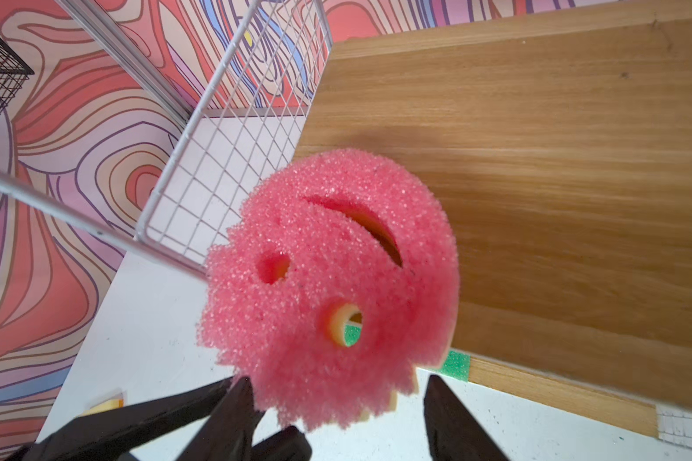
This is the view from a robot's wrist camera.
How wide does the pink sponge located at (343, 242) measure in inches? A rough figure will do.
4 in
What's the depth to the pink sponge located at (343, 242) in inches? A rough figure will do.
5 in
